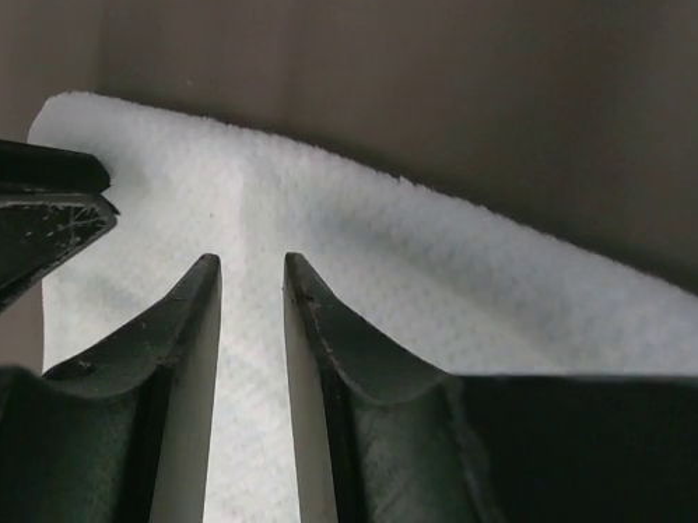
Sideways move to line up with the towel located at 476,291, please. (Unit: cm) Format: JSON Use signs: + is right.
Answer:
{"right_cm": 5.7}
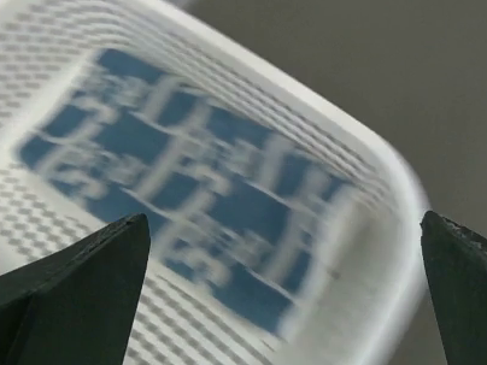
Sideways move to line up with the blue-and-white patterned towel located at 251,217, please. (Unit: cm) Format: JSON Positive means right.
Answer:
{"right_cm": -2.2}
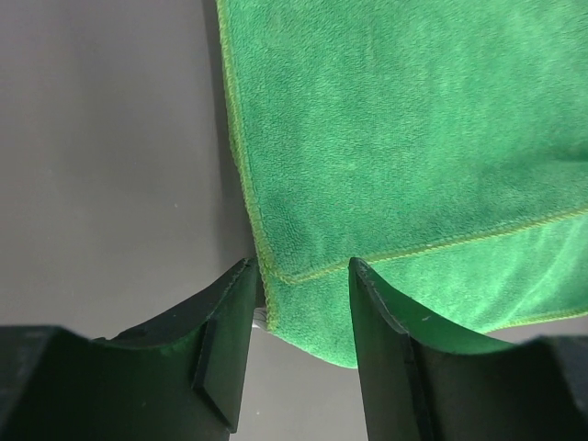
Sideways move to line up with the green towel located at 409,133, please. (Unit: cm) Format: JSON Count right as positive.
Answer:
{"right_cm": 5.5}
